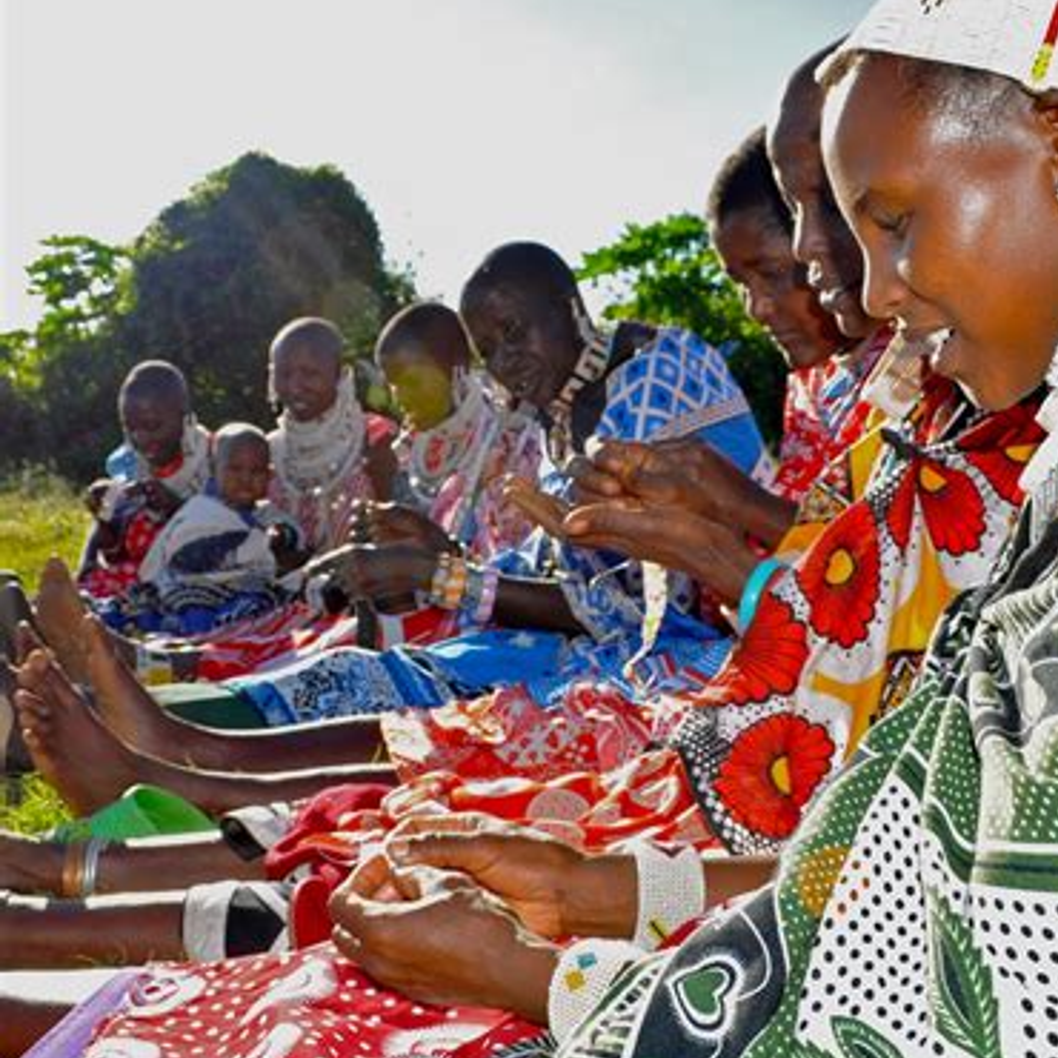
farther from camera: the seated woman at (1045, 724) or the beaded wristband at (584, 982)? beaded wristband
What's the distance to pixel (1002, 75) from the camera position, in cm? 158.8
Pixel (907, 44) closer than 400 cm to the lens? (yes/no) Yes.
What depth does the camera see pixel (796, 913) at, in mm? 1542
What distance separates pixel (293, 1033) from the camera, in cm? 175.3
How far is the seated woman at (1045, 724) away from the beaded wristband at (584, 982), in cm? 44.9
